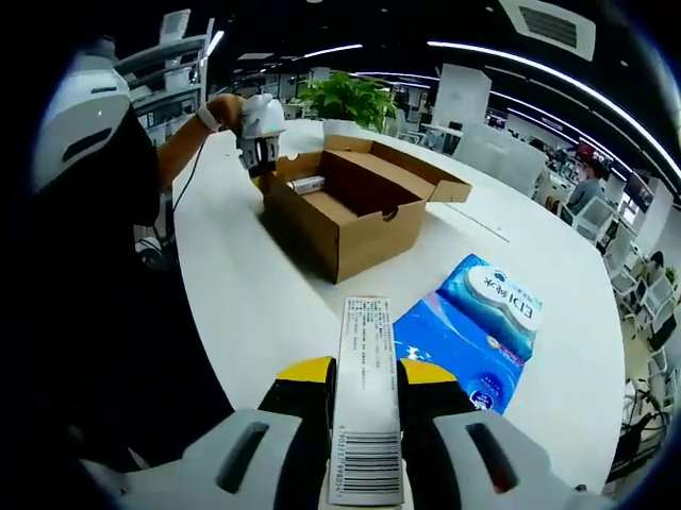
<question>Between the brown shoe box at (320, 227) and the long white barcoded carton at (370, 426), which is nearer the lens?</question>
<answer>the long white barcoded carton</answer>
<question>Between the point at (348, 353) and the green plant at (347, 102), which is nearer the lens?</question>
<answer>the point at (348, 353)</answer>
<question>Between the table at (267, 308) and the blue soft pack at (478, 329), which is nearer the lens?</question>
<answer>the blue soft pack</answer>
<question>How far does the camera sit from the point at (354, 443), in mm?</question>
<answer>64 mm</answer>
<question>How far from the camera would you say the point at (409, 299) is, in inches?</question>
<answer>11.4 in</answer>
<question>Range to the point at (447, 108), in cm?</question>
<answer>425.5 cm</answer>
